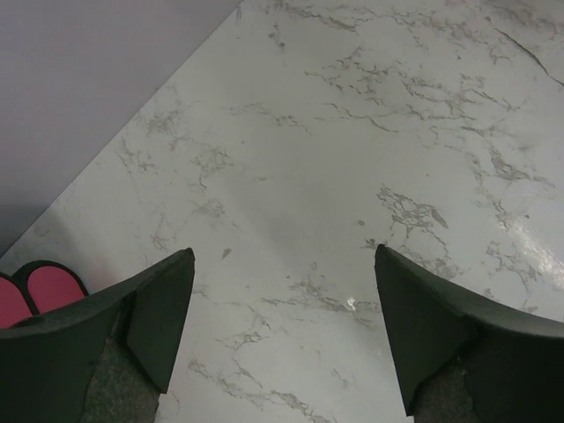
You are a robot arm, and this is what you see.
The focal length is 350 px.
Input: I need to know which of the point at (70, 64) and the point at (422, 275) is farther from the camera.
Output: the point at (70, 64)
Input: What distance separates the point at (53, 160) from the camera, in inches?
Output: about 12.8in
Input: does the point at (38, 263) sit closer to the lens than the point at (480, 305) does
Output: no
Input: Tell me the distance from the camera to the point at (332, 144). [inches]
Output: about 11.8in
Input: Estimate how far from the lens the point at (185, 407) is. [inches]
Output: about 12.8in
